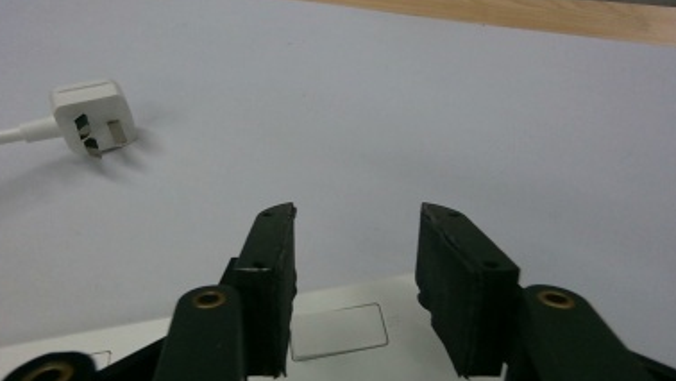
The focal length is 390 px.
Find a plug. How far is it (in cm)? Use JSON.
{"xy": [90, 106], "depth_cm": 20.0}
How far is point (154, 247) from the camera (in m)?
0.18
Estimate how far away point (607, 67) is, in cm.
22.1
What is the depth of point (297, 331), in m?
0.12
